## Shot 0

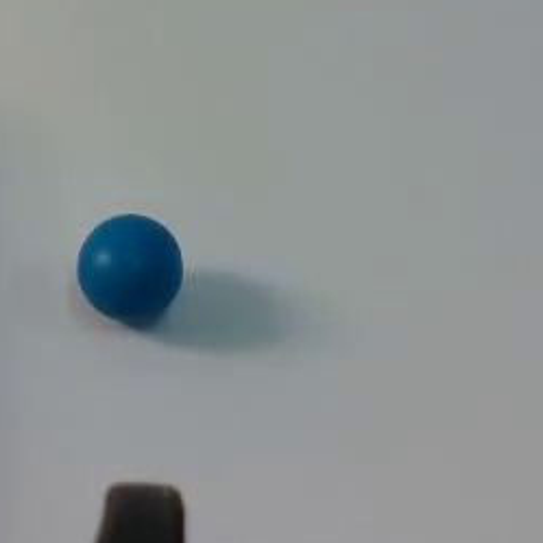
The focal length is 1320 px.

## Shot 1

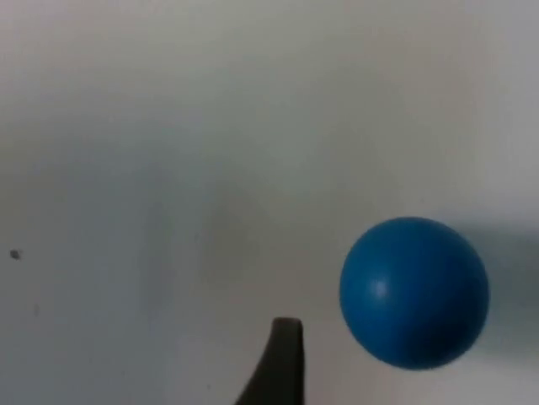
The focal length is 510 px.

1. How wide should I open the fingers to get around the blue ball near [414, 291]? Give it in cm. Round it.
4 cm.
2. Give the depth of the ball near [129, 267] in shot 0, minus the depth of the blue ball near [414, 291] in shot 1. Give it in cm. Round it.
38 cm.
